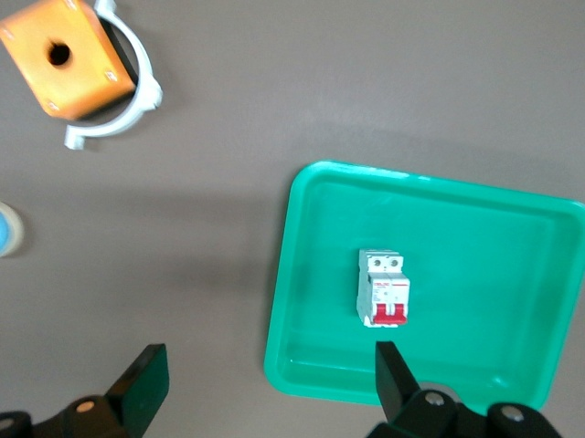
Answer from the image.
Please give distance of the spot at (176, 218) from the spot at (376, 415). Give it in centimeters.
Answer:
34.1 centimeters.
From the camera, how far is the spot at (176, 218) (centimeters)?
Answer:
38.7 centimeters.
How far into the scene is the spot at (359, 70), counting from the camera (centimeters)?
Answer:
36.7 centimeters.
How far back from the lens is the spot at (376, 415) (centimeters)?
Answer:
43.7 centimeters.
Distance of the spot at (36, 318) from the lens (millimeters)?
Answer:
400 millimeters.
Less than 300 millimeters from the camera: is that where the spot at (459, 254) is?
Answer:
Nope.
